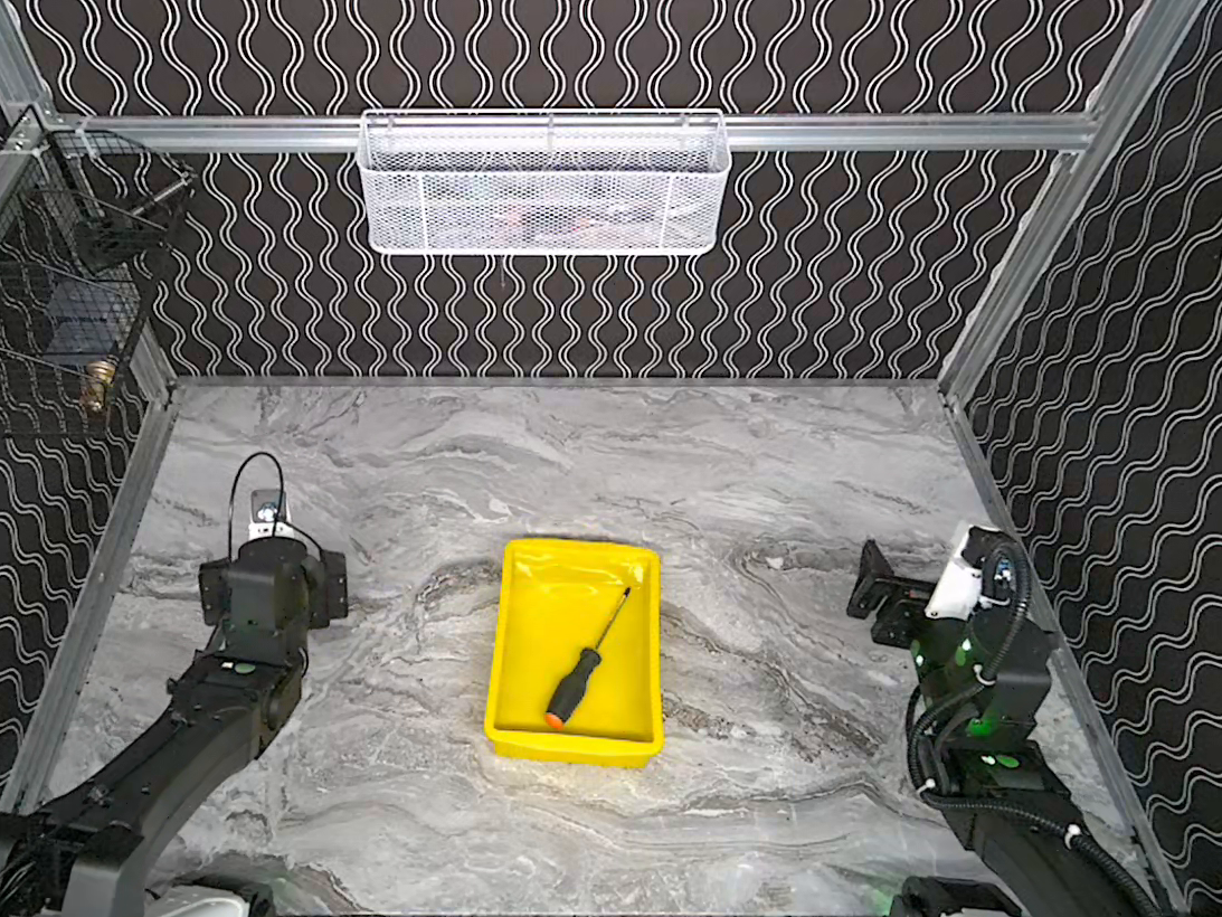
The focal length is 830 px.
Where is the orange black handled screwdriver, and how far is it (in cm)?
(565, 699), 89.4 cm
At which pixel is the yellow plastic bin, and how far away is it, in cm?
(557, 599), 100.5 cm
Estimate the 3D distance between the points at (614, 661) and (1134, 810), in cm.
57.9
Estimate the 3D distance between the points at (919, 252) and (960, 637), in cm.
64.0
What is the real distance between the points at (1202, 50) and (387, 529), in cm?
100.6
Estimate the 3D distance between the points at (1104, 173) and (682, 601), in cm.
69.4
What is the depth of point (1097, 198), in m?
0.98
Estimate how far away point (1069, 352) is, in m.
1.02
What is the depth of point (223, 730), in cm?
58.0
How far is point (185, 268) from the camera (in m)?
1.12
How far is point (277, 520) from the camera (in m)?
0.76
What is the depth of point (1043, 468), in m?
1.08
